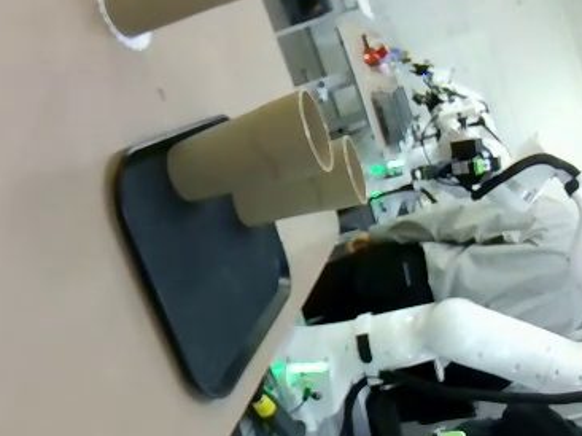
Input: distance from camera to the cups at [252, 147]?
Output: around 55.6 cm
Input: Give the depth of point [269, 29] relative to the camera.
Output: around 112.1 cm
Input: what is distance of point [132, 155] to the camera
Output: around 52.4 cm
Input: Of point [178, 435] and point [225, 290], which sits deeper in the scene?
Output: point [225, 290]
